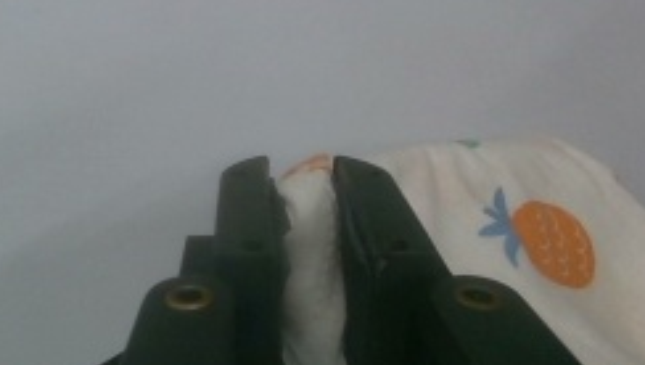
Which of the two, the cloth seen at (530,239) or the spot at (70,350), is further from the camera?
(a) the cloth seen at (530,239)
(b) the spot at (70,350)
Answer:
a
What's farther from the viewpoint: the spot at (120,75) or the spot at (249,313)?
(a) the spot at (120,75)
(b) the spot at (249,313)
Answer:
a
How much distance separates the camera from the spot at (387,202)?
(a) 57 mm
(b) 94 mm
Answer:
b
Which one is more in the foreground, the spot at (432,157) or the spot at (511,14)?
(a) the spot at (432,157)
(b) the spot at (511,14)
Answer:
a
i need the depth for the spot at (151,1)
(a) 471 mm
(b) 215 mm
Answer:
b
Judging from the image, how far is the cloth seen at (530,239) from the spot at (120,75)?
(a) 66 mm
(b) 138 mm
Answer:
b
